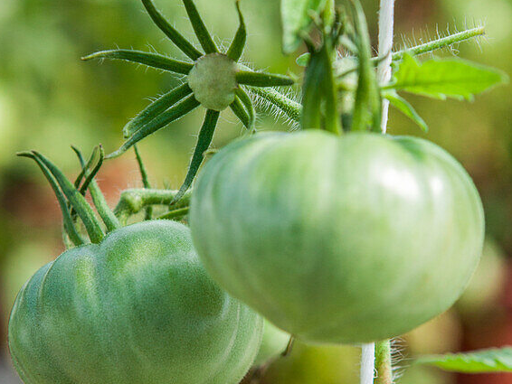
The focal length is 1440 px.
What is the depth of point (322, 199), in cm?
34.5
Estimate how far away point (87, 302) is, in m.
0.411
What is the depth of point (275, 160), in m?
0.350
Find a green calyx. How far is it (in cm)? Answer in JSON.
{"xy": [198, 80], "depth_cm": 39.8}
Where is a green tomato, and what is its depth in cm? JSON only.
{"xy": [337, 231], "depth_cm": 34.6}
